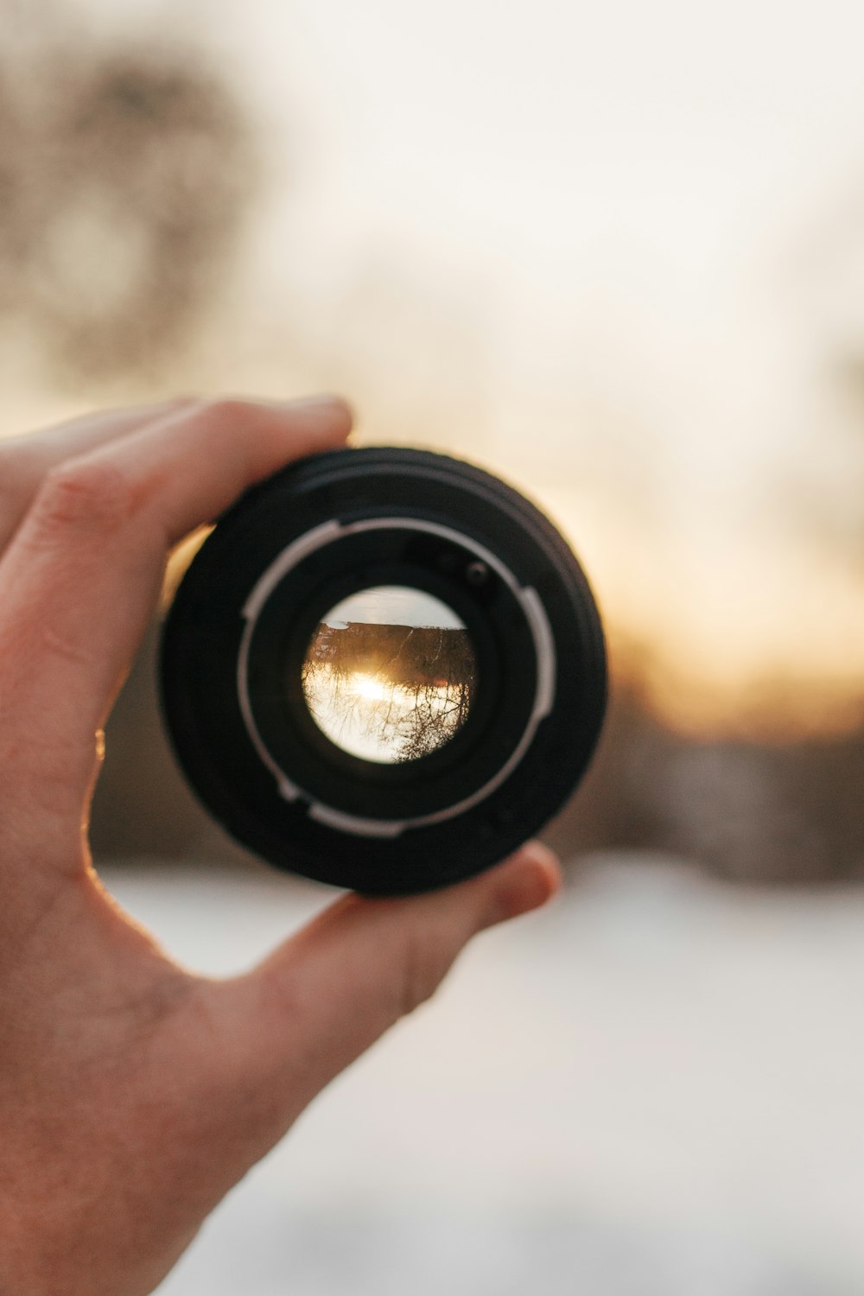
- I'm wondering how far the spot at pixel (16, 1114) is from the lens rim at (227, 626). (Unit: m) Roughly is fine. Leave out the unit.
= 0.07
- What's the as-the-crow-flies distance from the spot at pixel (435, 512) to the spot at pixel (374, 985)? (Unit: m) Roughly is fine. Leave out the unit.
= 0.07
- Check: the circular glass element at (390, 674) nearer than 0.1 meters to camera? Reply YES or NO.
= NO
